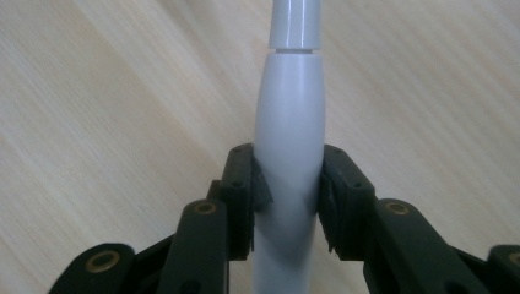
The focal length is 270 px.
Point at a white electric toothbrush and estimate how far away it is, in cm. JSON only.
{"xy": [290, 130], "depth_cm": 8.2}
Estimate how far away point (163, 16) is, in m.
0.160
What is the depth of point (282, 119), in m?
0.081
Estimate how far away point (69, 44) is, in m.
0.158
